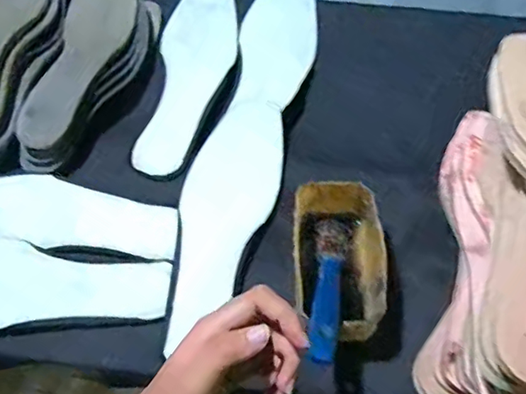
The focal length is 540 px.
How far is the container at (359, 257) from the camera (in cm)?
46.9
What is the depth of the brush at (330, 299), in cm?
44.6
